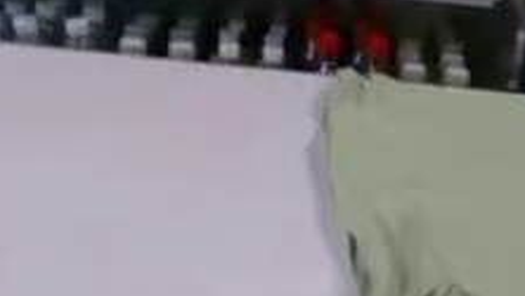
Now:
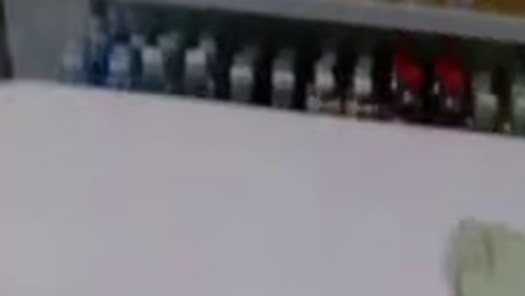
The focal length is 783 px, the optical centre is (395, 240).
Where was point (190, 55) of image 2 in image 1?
[71, 24]
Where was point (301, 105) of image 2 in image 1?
hidden
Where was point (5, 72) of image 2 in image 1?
out of view
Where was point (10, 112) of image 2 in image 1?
out of view
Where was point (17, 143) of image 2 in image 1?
out of view
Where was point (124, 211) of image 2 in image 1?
out of view
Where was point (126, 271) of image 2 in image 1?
out of view
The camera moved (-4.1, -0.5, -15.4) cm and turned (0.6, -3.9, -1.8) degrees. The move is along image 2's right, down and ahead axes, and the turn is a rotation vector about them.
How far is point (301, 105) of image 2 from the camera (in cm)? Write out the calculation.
Same point in image 1: hidden, so can't triangulate
Depth by eye ≈ 142.3 cm
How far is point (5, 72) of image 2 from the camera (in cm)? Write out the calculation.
Same point in image 1: out of view, so can't triangulate
Depth by eye ≈ 127.4 cm
